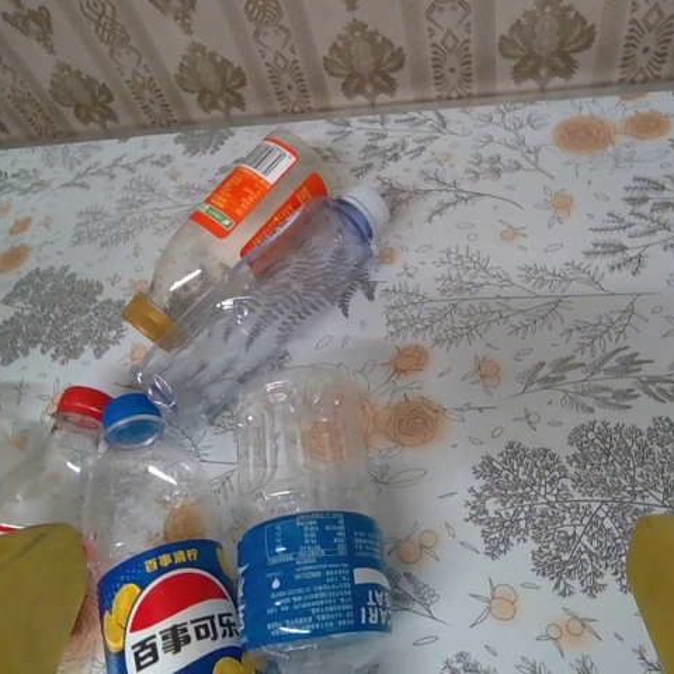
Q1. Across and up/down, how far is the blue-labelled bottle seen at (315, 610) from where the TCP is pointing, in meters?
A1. left: 0.013 metres, down: 0.106 metres

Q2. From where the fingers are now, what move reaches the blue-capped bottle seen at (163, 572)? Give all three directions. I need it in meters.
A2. left: 0.078 metres, down: 0.114 metres, forward: 0.096 metres

